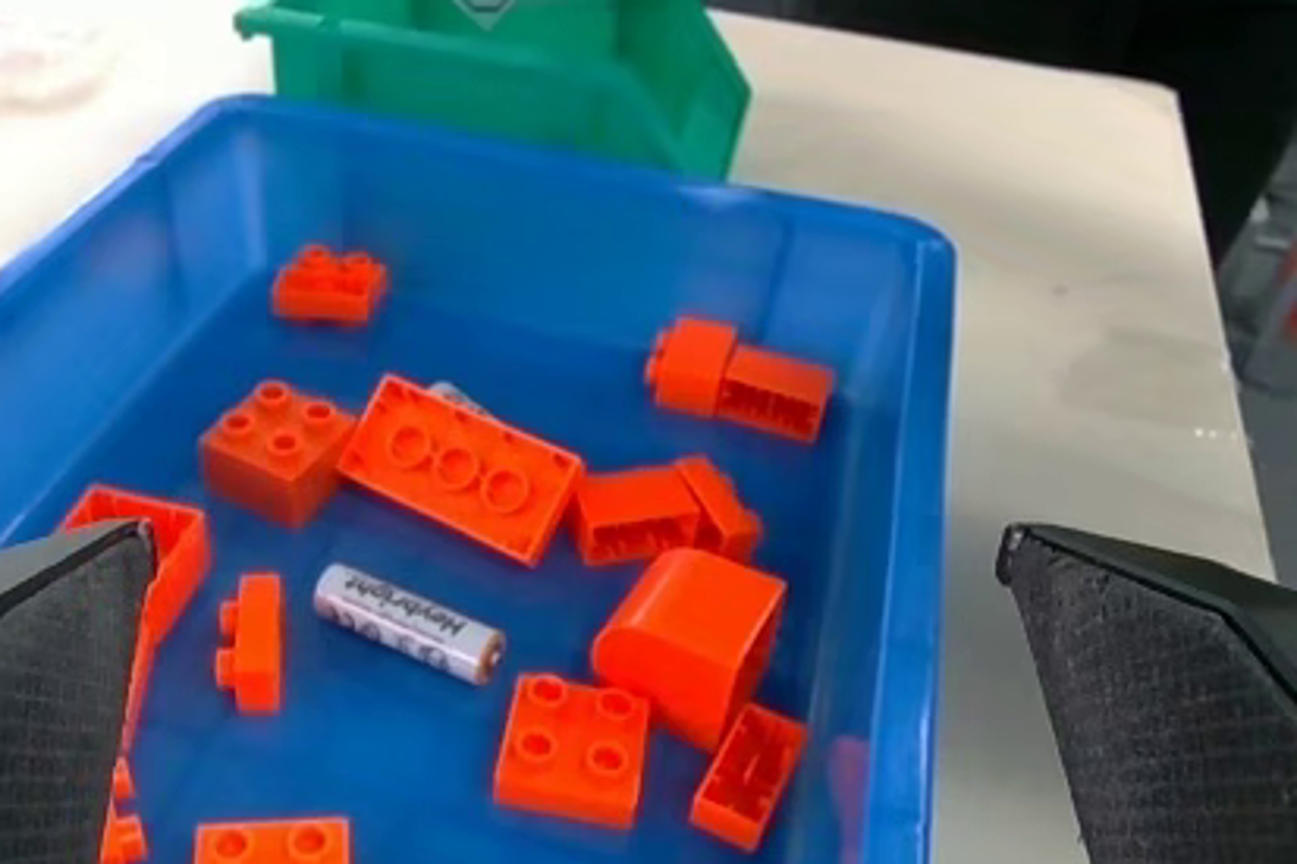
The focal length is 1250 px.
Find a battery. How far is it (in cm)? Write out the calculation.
Location: (353, 598)
Endpoints: (319, 585), (497, 662)
Size in pixels = sqrt((497 - 319)^2 + (662 - 585)^2) = 194 px
Actual size: about 4.5 cm
Depth = focal length * actual size / size in pixels = 1250 * 4.5 / 194 = 29.0 cm
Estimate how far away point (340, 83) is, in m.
0.405
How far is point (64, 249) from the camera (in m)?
0.308
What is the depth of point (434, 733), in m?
0.267
